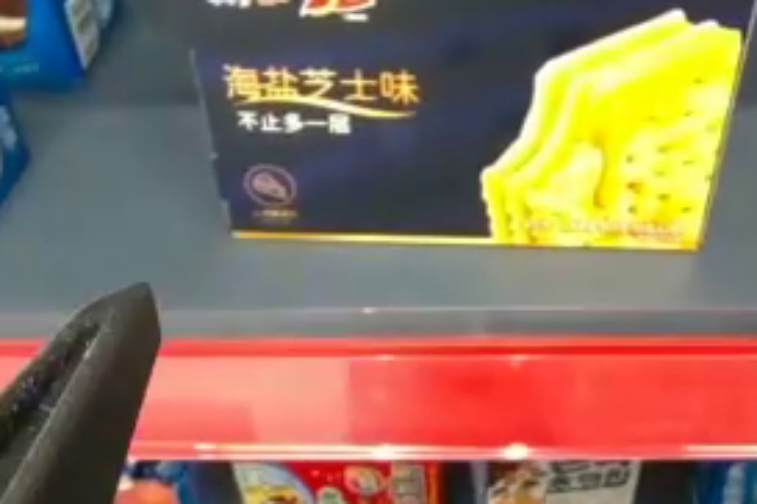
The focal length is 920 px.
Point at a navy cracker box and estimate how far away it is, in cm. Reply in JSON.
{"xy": [470, 70], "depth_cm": 27.2}
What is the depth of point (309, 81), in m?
0.280
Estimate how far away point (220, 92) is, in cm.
28.7
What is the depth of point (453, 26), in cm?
26.2
